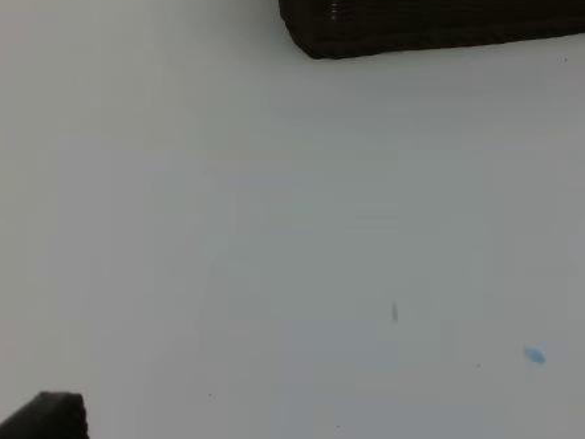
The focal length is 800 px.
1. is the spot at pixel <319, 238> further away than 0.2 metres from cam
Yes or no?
yes
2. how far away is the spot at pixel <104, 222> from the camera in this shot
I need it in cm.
~48.6 centimetres
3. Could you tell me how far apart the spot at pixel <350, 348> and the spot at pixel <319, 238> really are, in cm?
~7.3 centimetres
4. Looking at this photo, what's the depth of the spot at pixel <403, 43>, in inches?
~21.3 inches
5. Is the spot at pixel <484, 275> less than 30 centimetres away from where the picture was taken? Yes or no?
no
